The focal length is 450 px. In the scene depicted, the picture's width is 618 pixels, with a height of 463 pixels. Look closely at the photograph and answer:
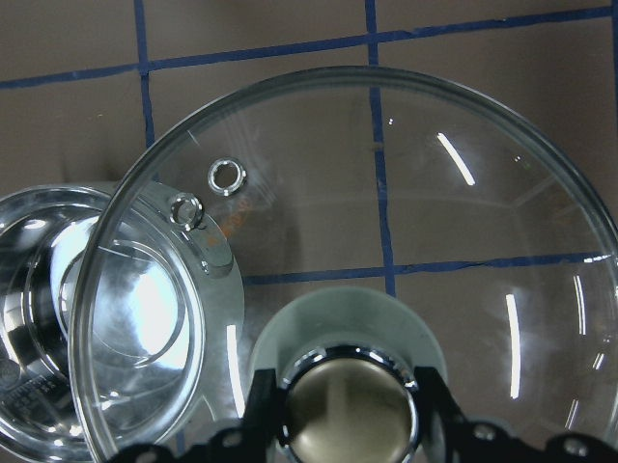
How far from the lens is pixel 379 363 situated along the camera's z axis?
137 mm

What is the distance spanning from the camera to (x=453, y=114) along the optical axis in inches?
7.23

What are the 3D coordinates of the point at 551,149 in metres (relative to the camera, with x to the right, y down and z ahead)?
(0.097, -0.032, 0.182)

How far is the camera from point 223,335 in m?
0.308

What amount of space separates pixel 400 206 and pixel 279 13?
0.232m

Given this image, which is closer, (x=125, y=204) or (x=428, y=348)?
(x=428, y=348)

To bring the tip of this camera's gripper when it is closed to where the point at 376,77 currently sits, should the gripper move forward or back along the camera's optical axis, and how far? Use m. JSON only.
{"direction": "forward", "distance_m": 0.020}

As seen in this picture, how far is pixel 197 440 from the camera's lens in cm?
32.1

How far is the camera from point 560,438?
0.346 ft

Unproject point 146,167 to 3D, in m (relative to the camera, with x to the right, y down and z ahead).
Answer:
(-0.073, -0.027, 0.194)

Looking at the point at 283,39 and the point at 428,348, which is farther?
the point at 283,39

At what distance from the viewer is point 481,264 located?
454 millimetres

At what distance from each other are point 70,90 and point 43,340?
10.45 inches

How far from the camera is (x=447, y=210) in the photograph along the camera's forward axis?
453 mm

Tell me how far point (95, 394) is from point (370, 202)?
0.312m

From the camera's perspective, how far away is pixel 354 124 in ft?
1.287

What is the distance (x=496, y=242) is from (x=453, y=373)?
0.456ft

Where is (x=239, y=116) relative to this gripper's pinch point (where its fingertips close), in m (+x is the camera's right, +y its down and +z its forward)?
(-0.044, -0.109, 0.036)

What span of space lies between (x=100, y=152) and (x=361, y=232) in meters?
0.295

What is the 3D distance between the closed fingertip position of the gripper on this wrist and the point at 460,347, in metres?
0.336

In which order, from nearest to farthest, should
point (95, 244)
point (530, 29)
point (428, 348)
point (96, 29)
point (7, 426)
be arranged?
point (428, 348), point (95, 244), point (7, 426), point (530, 29), point (96, 29)

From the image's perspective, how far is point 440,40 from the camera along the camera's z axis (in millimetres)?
441

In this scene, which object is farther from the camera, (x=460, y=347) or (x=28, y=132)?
(x=28, y=132)

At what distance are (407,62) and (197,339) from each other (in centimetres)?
33.0

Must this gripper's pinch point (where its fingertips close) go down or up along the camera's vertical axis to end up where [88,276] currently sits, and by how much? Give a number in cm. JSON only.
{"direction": "up", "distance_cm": 4.0}

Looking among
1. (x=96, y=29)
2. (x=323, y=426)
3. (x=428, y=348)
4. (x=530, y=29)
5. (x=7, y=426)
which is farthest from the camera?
(x=96, y=29)

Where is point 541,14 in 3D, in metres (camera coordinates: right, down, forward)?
(0.219, -0.207, 0.430)
